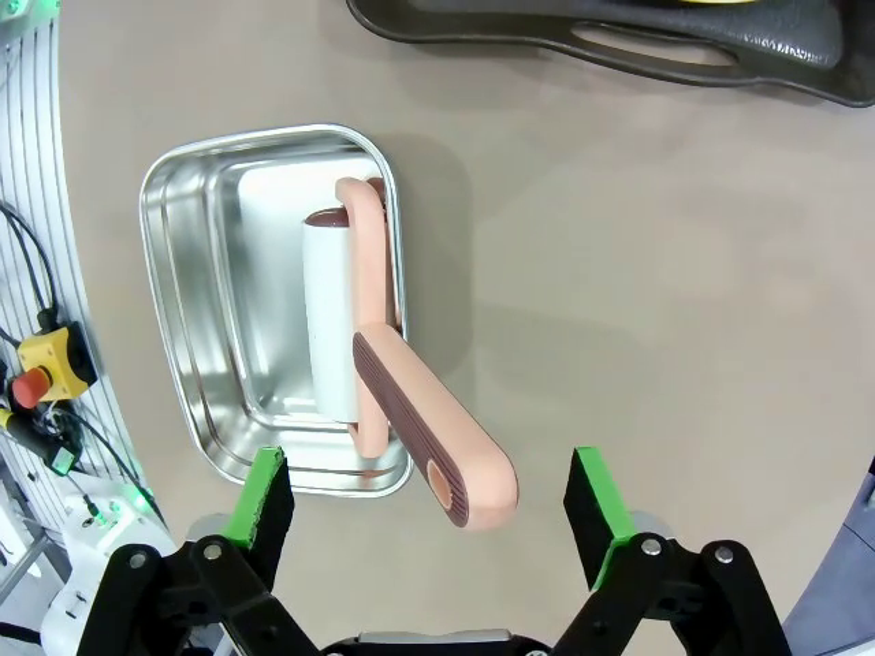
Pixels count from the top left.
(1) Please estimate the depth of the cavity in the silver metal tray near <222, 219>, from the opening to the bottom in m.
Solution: 0.06m.
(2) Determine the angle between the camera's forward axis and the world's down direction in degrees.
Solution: 23°.
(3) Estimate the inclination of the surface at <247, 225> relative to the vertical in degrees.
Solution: 88°.
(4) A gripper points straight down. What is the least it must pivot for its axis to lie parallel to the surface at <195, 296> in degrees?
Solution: 5°.
